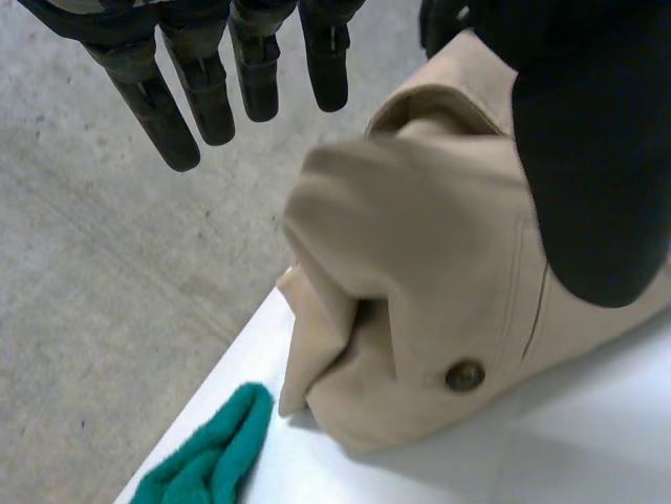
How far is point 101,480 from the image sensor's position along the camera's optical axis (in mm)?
560

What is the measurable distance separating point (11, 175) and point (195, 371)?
1.234 ft

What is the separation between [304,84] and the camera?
2.694 ft

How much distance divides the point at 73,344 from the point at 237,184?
1.144 ft

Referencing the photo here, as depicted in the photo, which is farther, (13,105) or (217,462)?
(13,105)

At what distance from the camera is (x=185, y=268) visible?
0.655m

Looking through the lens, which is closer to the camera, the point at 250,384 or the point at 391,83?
the point at 250,384

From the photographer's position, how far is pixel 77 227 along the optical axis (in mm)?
588

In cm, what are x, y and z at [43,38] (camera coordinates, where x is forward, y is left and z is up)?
(59.9, 43.0, 31.8)

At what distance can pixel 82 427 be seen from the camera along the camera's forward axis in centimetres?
55.9

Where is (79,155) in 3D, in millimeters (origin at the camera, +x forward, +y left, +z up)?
(601, 379, 147)

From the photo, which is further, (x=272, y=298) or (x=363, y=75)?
(x=363, y=75)

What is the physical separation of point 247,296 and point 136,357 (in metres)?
0.191

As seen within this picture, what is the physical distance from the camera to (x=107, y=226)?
0.608 meters

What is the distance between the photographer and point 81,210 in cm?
59.4

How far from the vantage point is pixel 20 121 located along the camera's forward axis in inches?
22.47

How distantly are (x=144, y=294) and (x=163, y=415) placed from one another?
182 mm
